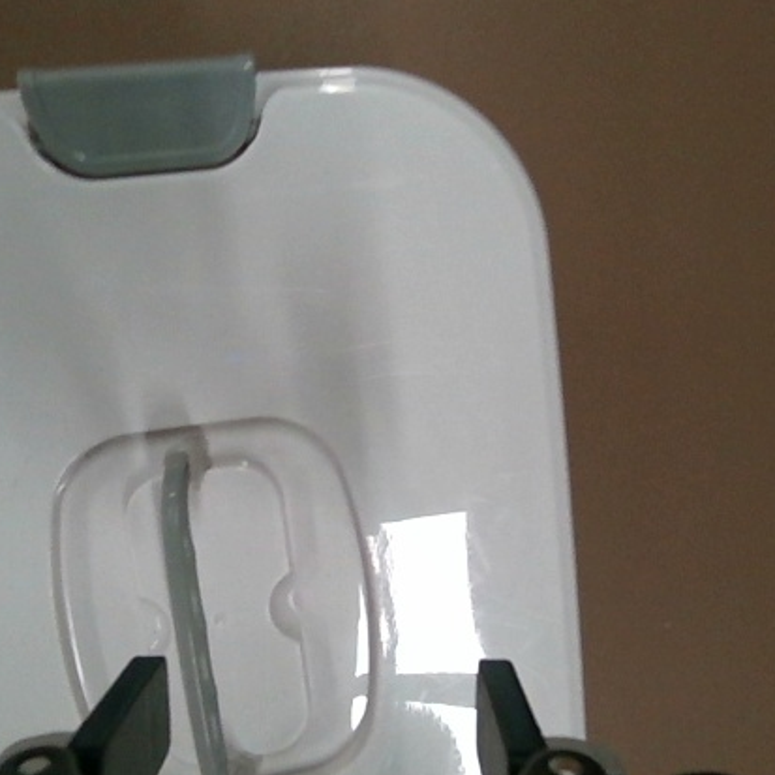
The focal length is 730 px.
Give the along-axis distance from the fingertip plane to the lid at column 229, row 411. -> 2.4 in
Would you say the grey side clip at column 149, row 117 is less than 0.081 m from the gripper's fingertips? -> nope
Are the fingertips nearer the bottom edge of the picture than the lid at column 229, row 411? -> yep
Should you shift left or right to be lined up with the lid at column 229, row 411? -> left
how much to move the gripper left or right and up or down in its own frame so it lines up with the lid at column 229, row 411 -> left 1.2 in; up 2.6 in
